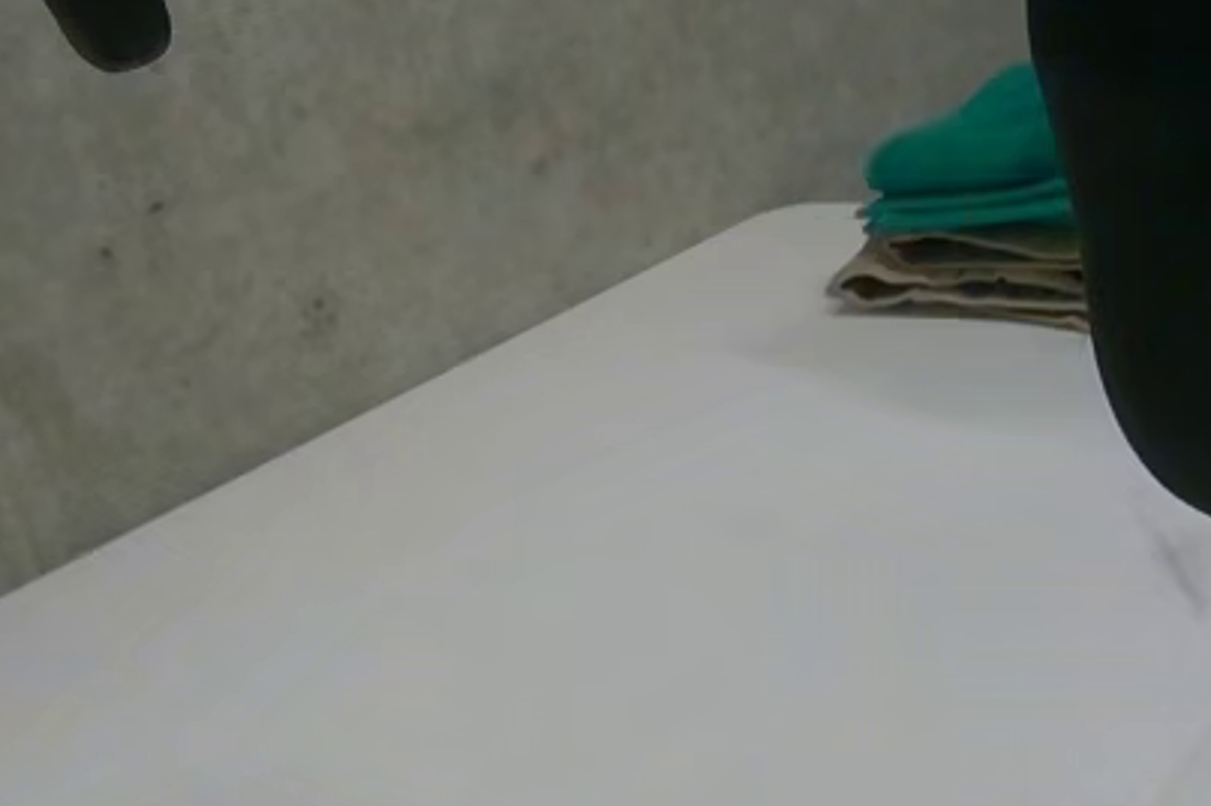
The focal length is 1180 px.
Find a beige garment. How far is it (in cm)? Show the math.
Position in the image: (1017, 272)
Edges: (957, 315), (965, 234)
Apparent size = sqrt((965 - 957)^2 + (315 - 234)^2) = 81 px
Real size: about 4.4 cm
Depth = focal length * real size / apparent size = 1180 * 4.4 / 81 = 64.1 cm
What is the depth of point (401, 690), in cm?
44.4
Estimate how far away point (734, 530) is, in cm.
49.5
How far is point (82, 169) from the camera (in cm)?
64.5
